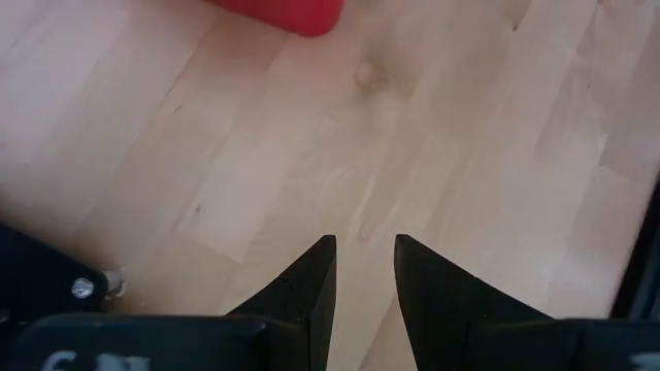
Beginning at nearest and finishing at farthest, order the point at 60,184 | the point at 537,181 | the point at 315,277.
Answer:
the point at 315,277
the point at 60,184
the point at 537,181

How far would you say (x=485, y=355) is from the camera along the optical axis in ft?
0.176

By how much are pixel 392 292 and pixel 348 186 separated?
7.2 centimetres

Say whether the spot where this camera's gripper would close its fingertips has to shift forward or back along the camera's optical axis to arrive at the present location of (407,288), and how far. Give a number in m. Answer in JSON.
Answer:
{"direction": "back", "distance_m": 0.019}

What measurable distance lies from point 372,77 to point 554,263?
0.176 meters

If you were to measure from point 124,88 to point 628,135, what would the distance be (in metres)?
0.352

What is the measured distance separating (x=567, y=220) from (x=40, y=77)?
0.355 m

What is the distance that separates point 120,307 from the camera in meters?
0.190

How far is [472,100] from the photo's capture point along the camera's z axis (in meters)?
0.233

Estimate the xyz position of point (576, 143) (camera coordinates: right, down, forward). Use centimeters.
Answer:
(17.6, -3.3, 23.8)

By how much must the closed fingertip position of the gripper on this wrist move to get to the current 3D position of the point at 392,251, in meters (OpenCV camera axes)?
(0.028, 0.021, 0.103)

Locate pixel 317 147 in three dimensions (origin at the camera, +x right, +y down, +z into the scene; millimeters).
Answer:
(-10, -27, 216)

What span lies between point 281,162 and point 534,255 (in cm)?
18.0

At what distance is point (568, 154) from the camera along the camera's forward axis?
9.29 inches

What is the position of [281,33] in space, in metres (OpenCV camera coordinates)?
(-0.035, -0.105, 0.224)

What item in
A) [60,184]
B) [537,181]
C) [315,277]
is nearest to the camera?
[315,277]

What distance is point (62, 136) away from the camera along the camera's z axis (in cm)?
19.9

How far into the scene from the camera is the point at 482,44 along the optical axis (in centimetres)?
23.9

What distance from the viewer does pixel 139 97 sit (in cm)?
20.8

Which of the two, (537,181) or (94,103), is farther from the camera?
(537,181)

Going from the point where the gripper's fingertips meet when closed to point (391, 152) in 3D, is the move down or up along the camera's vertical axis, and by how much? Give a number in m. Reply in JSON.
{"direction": "up", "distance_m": 0.044}

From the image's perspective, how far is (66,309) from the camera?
164mm

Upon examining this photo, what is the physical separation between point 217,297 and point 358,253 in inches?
3.50

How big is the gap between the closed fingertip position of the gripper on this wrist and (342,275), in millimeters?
103

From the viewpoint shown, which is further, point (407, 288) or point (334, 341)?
point (334, 341)

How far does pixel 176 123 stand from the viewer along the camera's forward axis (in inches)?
8.20

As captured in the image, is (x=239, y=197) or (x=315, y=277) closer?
(x=315, y=277)
